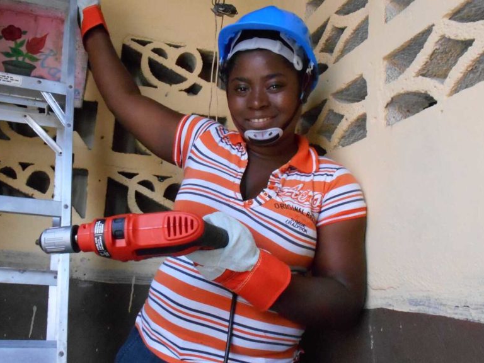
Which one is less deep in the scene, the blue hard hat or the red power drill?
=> the red power drill
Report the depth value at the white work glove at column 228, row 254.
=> 1.3 m
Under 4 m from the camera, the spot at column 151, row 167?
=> yes
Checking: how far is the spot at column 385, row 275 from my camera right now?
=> 1.4 m
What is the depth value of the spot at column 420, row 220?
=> 1.3 m
